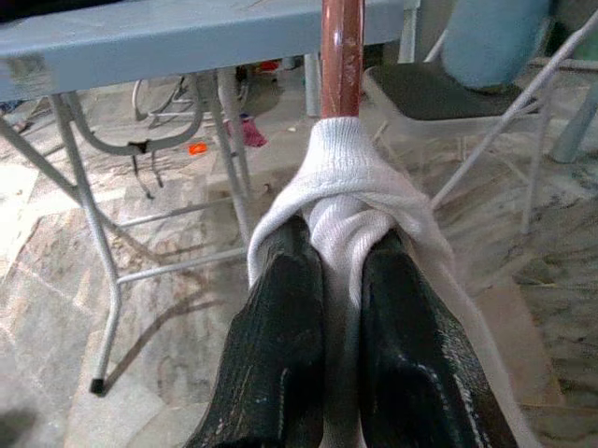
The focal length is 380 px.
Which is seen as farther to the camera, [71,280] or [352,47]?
[71,280]

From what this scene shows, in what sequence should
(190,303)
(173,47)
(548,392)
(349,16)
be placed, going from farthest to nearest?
1. (190,303)
2. (548,392)
3. (173,47)
4. (349,16)

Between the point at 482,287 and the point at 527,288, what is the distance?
0.108m

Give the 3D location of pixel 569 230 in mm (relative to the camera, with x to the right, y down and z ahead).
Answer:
(769, 27, 1077)

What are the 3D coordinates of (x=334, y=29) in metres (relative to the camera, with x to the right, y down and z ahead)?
(0.008, -0.046, 0.091)

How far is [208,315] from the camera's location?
98.1cm

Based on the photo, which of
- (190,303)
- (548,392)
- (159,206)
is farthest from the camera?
(159,206)

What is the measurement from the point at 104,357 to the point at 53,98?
57.0cm

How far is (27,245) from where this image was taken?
1.221 metres

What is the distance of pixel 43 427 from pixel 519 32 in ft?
4.356

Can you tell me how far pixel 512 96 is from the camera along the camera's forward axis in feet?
2.922

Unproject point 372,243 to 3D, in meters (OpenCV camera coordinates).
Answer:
(0.015, 0.005, 0.076)

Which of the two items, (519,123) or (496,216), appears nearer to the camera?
(519,123)

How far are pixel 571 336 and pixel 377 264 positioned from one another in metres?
1.028

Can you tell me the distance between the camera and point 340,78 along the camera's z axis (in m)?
0.092

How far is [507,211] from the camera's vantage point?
1.148 metres

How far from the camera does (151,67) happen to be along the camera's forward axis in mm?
382

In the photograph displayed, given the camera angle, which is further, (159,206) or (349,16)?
(159,206)

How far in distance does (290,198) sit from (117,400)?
95.2cm

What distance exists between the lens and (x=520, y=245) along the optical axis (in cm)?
104.7

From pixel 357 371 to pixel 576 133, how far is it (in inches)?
58.51

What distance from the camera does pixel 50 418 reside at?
830 millimetres

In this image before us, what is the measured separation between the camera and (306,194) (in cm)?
8.1
